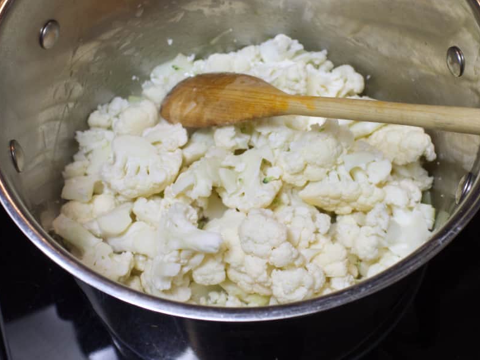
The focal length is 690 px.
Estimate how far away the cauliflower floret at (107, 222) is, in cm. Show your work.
Edges: (88, 228), (131, 208)
Physical span: about 2.1 cm
Apparent span = sqrt((131 - 88)^2 + (228 - 208)^2) = 47 px
Distance from the camera = focal length * physical span / apparent span = 690 * 2.1 / 47 = 30.8 cm
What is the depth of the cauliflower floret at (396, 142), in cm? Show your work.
Edges: (366, 142), (432, 142)
Physical span: about 3.1 cm
Apparent span = 432 - 366 = 66 px
Distance from the camera = focal length * physical span / apparent span = 690 * 3.1 / 66 = 32.4 cm
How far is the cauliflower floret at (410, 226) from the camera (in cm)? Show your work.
Edges: (407, 208), (407, 255)
Physical span: about 2.1 cm
Apparent span = 255 - 208 = 47 px
Distance from the camera = focal length * physical span / apparent span = 690 * 2.1 / 47 = 30.8 cm
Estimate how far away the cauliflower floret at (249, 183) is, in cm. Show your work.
Edges: (218, 183), (282, 183)
Physical span: about 3.0 cm
Apparent span = 282 - 218 = 64 px
Distance from the camera = focal length * physical span / apparent span = 690 * 3.0 / 64 = 32.3 cm
